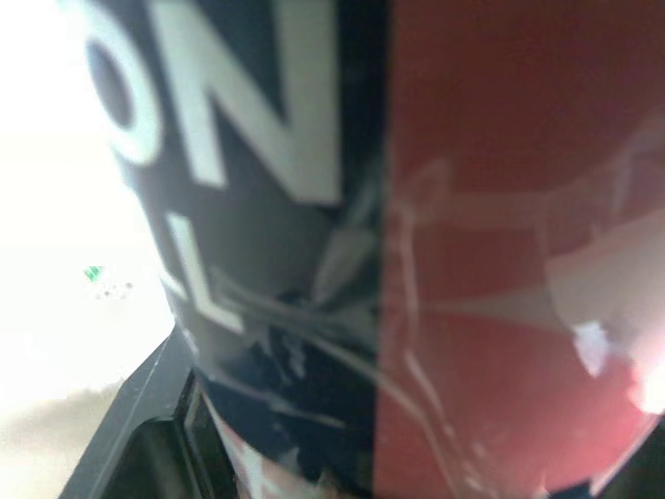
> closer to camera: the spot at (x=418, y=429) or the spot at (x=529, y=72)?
The spot at (x=529, y=72).
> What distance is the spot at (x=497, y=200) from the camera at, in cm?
Roughly 3.7 cm.
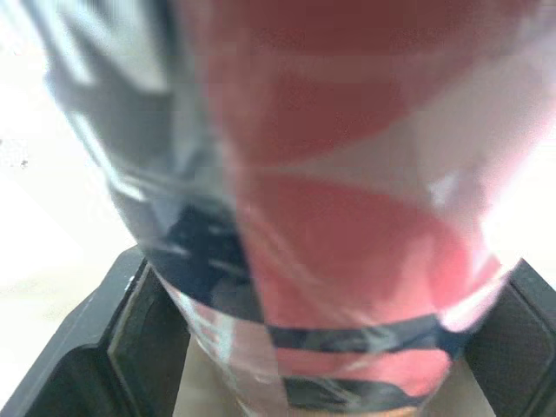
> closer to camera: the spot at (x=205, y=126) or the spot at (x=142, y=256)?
The spot at (x=205, y=126).
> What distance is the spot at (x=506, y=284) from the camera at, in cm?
Roughly 6.4 cm.
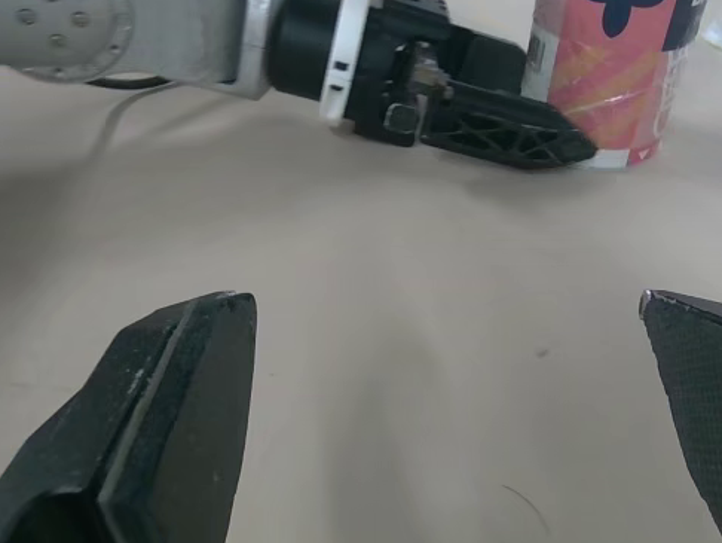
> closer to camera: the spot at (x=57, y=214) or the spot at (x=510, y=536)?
The spot at (x=510, y=536).
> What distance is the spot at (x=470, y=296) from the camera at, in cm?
Roughly 18.5 cm.
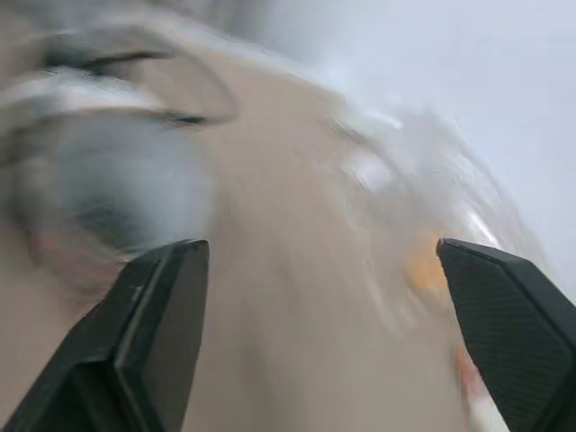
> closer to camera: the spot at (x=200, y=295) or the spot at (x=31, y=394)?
The spot at (x=31, y=394).
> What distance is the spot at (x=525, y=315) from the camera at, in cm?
Roughly 6.6 cm.
